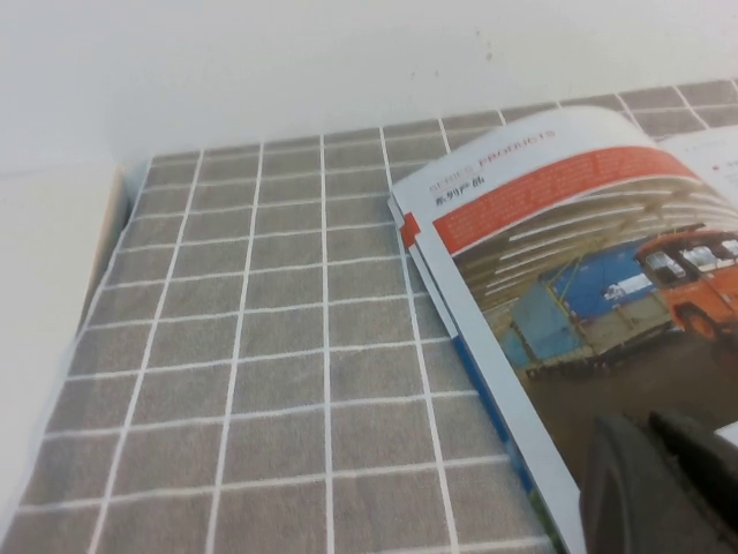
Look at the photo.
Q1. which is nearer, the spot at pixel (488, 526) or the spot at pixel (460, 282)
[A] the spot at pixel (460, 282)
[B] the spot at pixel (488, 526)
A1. B

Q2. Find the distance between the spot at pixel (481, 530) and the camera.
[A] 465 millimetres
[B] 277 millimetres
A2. B

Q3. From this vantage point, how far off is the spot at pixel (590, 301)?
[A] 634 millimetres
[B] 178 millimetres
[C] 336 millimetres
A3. C

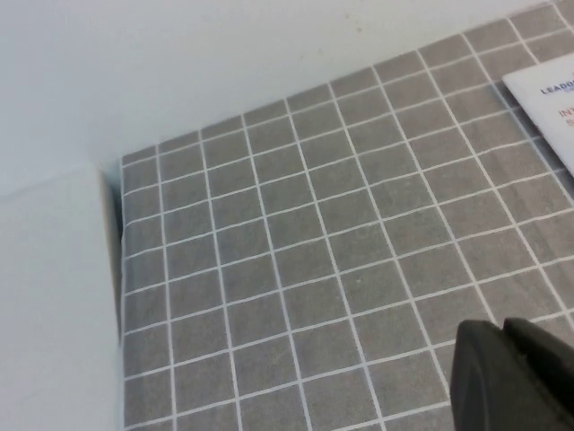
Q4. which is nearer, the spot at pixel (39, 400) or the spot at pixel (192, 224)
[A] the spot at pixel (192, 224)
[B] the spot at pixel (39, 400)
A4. B

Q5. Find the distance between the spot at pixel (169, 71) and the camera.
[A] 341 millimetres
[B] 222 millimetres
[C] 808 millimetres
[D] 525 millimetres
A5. D

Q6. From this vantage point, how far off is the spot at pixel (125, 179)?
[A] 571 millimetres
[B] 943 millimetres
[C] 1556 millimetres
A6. A

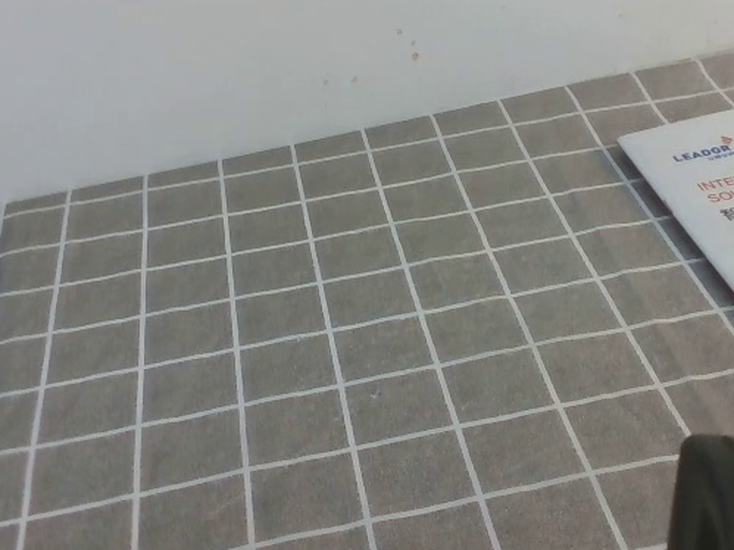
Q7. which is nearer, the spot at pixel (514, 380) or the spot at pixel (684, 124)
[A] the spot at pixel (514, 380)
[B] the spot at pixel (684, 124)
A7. A

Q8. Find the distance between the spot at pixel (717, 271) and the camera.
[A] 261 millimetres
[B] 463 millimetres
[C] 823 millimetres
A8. B

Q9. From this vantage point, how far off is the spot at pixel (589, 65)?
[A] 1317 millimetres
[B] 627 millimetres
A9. B

